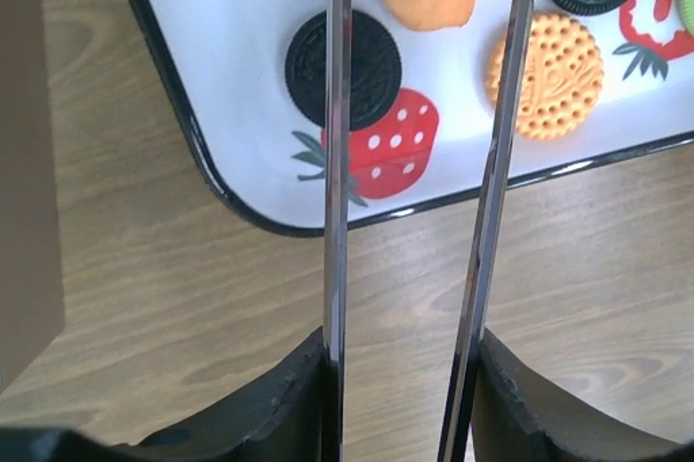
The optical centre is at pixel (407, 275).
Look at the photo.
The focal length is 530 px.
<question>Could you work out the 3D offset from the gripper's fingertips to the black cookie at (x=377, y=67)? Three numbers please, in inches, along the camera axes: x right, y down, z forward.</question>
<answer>-0.4, -3.9, 2.2</answer>
